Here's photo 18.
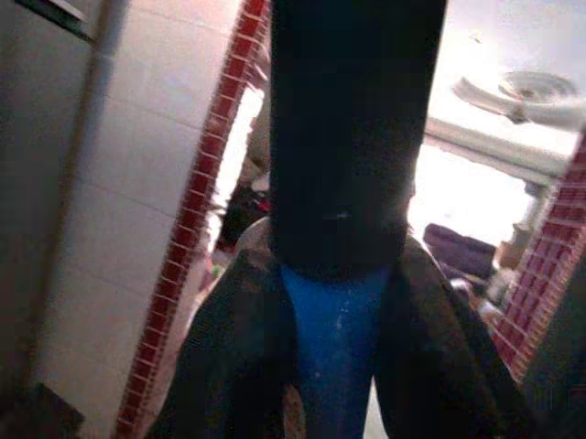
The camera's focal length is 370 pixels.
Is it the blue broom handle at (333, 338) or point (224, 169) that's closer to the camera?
the blue broom handle at (333, 338)
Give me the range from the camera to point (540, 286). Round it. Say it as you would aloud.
ninety centimetres
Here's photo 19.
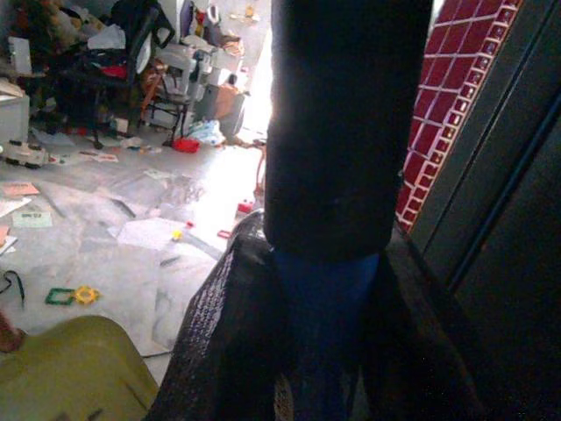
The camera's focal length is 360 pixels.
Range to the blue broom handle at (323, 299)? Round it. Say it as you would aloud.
seven centimetres
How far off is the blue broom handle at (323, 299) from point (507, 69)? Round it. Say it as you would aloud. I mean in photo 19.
forty-eight centimetres
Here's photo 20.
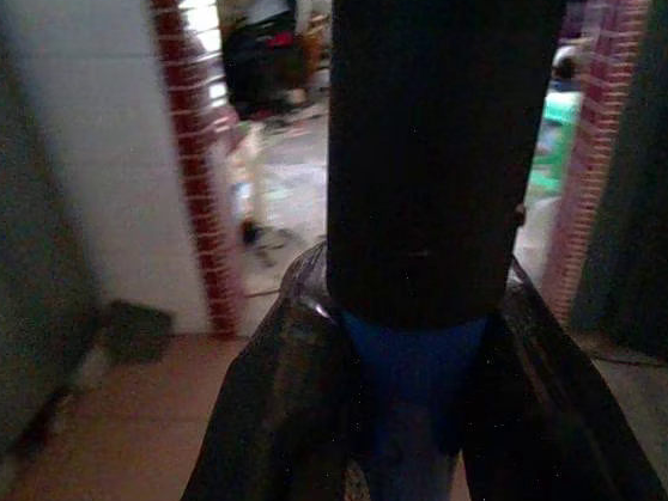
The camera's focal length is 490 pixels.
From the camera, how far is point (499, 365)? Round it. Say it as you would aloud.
seven centimetres
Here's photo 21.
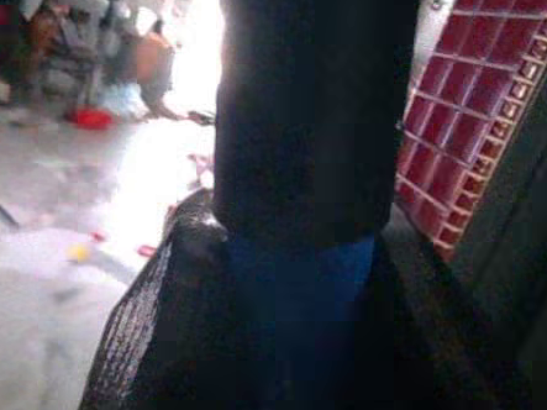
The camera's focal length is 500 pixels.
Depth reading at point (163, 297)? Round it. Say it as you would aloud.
six centimetres
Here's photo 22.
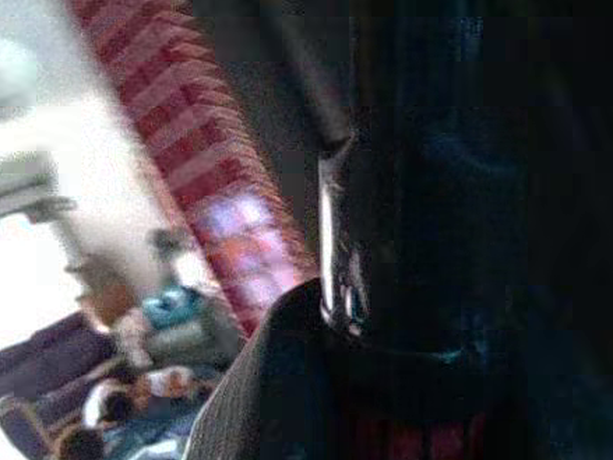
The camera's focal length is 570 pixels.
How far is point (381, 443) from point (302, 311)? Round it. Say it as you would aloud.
two centimetres
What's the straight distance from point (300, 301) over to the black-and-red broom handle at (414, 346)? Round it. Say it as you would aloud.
two centimetres
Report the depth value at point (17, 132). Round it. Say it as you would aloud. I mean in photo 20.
ninety centimetres
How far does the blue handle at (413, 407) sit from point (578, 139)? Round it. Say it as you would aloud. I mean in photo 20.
one hundred nine centimetres
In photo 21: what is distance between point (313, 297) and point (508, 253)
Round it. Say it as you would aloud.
forty-eight centimetres
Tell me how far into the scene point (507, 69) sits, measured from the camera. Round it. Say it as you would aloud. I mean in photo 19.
forty-two centimetres
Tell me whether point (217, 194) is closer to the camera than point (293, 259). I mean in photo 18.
no
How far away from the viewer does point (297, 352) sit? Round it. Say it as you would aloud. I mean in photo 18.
seven centimetres
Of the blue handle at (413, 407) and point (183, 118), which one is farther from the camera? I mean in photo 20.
point (183, 118)
